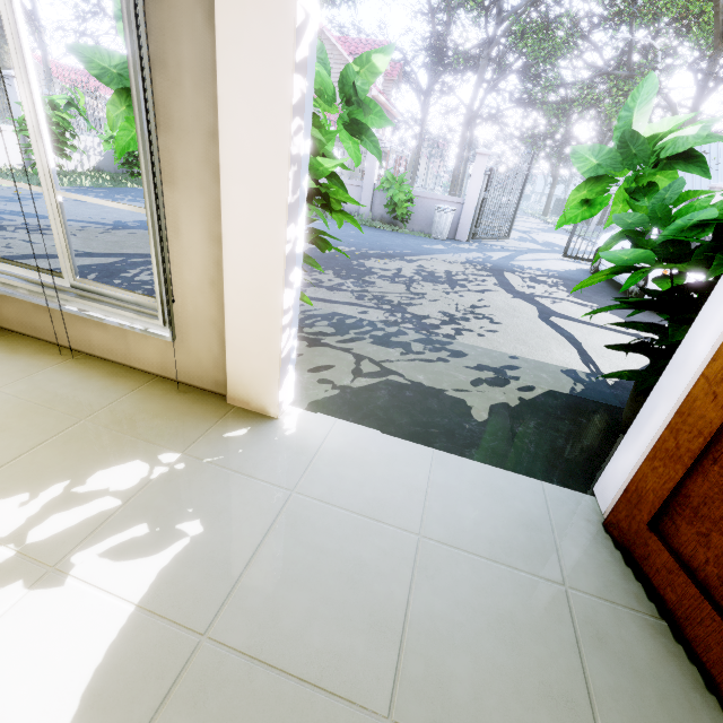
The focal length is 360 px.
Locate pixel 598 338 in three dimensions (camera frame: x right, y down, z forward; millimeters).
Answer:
(3123, -306, 4770)

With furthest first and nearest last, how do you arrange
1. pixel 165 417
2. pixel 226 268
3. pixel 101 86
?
pixel 101 86, pixel 165 417, pixel 226 268

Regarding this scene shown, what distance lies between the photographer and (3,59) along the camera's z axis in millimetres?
22562

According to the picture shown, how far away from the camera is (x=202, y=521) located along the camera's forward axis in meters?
1.23

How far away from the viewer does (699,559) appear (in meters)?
1.10

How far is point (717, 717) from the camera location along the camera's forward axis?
37.3 inches

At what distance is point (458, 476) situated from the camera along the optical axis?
1.61 m

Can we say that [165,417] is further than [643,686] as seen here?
Yes

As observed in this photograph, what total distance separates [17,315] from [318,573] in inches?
89.0

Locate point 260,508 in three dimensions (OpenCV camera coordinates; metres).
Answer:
(-0.37, 0.53, 1.31)

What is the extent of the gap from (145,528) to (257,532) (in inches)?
14.1

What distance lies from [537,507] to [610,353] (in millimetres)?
3687

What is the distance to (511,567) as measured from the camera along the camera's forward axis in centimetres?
125

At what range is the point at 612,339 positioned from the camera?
15.8 feet

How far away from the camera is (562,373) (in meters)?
3.24

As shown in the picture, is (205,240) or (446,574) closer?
(446,574)

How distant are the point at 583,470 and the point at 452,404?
713 millimetres

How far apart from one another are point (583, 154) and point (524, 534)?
2.07 m

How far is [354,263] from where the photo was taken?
6.59m

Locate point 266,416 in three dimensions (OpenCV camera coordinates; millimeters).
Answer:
(-471, 270, 1784)

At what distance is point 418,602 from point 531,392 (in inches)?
67.1

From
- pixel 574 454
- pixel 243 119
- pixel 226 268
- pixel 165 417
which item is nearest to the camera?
pixel 243 119

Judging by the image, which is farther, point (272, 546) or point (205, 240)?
point (205, 240)
